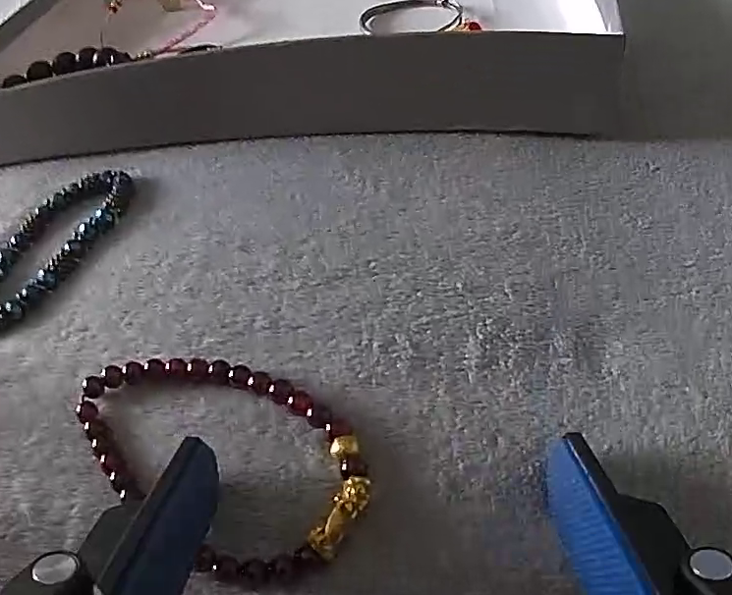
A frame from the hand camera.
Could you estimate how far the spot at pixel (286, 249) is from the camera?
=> 16.5 centimetres
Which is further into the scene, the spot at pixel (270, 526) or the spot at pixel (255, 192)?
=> the spot at pixel (255, 192)
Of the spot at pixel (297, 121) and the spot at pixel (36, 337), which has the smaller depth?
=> the spot at pixel (36, 337)
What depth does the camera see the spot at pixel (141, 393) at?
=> 13.9 centimetres
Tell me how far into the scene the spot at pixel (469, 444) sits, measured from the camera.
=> 12.1 centimetres
